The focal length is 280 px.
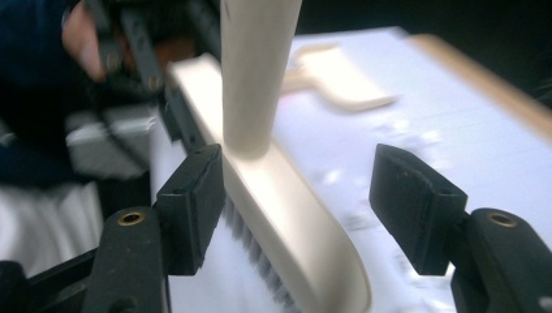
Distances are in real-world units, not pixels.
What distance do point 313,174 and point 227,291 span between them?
14.7cm

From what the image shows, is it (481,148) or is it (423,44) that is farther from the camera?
(423,44)

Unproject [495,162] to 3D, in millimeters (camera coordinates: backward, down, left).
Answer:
(-339, 7, -266)

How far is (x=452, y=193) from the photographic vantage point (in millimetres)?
71

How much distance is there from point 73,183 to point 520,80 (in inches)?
72.28

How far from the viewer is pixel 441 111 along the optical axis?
1.332 ft

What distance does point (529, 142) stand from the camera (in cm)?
36.9

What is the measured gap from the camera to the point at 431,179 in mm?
76

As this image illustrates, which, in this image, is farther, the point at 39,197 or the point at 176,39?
the point at 39,197

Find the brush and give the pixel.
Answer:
(287,215)

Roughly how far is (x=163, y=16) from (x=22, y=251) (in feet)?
0.760

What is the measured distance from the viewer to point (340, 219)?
273mm

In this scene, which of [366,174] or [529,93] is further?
[529,93]

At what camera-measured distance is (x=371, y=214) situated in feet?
0.915

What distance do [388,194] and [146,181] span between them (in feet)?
1.137

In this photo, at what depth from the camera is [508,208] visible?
0.294m

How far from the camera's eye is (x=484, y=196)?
30.3cm

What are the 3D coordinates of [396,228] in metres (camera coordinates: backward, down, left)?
(-0.089, 0.023, -0.038)
